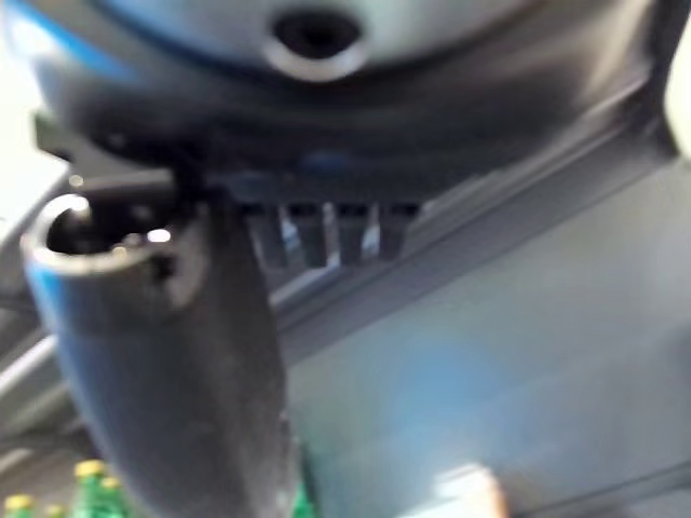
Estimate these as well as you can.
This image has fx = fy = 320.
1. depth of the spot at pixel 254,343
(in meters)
About 0.073 metres.
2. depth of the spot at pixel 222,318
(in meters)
About 0.063 metres.
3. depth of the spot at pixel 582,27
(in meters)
About 0.042 metres.
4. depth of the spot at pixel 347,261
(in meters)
About 0.131 metres.
